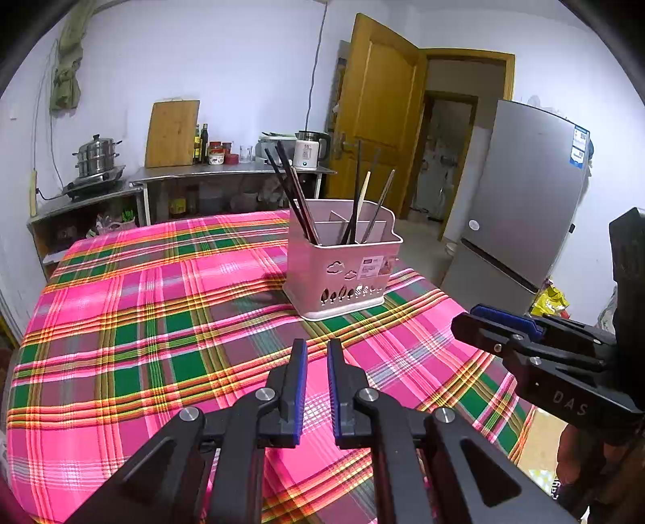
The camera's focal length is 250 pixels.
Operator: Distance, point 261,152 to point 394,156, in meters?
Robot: 1.037 m
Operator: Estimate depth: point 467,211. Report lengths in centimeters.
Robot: 256.6 cm
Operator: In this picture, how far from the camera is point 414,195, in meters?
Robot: 3.385 m
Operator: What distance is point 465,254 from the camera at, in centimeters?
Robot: 108.3 cm
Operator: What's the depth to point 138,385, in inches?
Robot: 7.8 in
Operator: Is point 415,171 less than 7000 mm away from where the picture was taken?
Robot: yep
